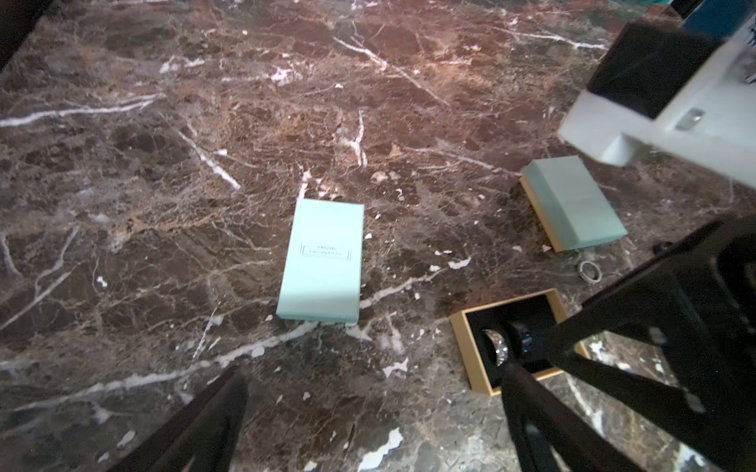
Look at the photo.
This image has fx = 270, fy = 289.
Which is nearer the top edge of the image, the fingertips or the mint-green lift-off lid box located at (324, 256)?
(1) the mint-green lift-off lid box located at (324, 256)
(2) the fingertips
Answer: 1
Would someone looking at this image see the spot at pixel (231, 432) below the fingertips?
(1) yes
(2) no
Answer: 1
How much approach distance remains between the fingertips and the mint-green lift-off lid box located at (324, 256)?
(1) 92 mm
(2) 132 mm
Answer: 1
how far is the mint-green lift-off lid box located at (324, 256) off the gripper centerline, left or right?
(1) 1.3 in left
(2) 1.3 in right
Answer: 1
